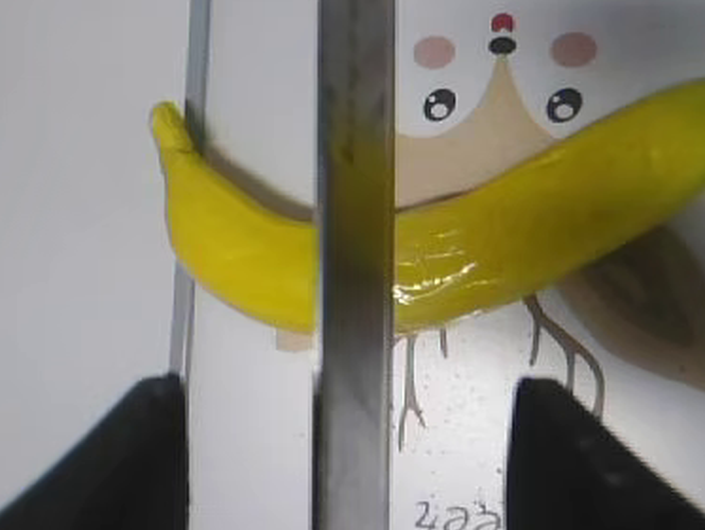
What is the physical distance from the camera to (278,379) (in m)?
0.313

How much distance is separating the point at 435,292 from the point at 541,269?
0.099 ft

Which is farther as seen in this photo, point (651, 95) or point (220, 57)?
point (220, 57)

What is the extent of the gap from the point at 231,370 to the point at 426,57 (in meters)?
0.123

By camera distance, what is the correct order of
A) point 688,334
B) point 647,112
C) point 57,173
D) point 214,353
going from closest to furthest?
point 647,112
point 688,334
point 214,353
point 57,173

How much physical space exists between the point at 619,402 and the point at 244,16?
17.6 centimetres

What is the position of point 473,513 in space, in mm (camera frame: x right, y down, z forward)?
(37, 76, 294)

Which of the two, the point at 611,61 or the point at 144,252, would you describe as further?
the point at 144,252

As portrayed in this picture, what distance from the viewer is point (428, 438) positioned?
298 mm

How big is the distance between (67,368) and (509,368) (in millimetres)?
163

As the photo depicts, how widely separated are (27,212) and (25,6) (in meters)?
0.079

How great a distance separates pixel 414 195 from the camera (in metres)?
0.298

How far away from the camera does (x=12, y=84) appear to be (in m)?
0.349

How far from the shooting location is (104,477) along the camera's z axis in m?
0.092

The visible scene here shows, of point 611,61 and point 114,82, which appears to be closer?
point 611,61

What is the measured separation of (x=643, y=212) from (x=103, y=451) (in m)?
0.191

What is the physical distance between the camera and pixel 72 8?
1.117ft

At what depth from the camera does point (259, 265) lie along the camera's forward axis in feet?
0.923

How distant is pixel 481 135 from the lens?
29.1 cm

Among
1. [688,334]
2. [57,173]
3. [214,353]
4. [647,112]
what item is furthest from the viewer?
[57,173]

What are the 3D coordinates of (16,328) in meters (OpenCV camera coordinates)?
(-0.127, 0.024, 0.350)

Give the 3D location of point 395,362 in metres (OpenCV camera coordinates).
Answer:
(0.014, 0.031, 0.300)

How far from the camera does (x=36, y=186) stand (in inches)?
13.64
